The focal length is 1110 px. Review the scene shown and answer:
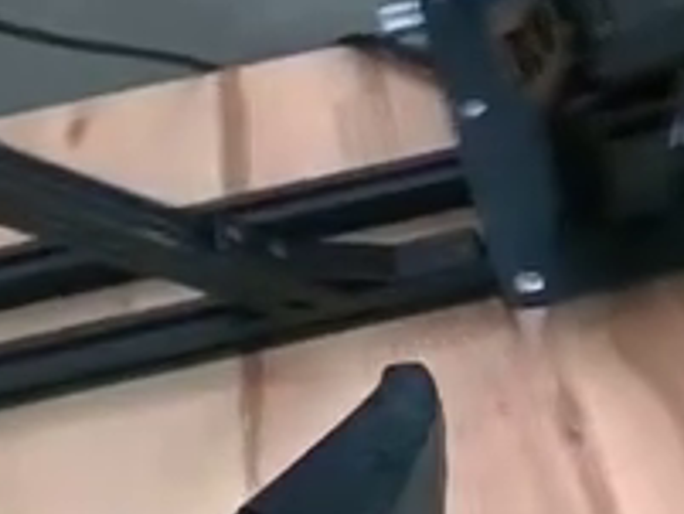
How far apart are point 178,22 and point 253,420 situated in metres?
1.693

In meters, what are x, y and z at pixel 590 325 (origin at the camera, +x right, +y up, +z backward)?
(0.103, -0.028, -0.446)

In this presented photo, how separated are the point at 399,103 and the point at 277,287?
155 millimetres

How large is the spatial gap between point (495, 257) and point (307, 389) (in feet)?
0.303

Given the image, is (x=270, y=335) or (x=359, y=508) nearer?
(x=359, y=508)

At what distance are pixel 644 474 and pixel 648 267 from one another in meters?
0.083

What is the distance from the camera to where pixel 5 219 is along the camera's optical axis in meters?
0.394

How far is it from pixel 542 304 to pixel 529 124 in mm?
94

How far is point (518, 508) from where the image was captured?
400 mm

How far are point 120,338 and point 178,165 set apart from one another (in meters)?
0.119

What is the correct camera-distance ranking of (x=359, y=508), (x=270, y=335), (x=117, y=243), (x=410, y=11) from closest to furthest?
(x=359, y=508), (x=117, y=243), (x=270, y=335), (x=410, y=11)

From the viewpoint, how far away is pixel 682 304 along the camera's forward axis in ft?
1.452

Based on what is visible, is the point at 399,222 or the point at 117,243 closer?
the point at 117,243

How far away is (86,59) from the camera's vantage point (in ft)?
6.632

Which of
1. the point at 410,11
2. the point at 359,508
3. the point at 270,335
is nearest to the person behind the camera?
the point at 359,508

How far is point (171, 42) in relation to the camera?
200.8 cm

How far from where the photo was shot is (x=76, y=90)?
1.968m

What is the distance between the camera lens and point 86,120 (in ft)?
1.939

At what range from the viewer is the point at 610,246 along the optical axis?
43.7 centimetres

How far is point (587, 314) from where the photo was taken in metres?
0.450

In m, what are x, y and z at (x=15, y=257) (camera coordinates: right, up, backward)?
(-0.139, 0.000, -0.499)

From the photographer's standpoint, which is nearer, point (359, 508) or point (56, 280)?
point (359, 508)

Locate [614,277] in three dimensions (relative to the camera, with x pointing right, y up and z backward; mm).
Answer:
(109, -8, -430)
